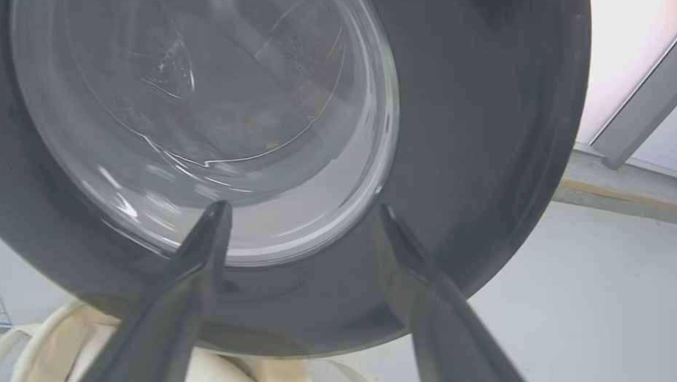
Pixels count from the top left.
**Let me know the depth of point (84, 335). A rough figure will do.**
18 inches

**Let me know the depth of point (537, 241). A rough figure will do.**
53 inches

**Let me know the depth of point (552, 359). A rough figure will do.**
38 inches

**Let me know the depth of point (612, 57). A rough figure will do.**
58 inches

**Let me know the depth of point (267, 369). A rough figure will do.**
19 inches

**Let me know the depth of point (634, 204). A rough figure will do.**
71 inches

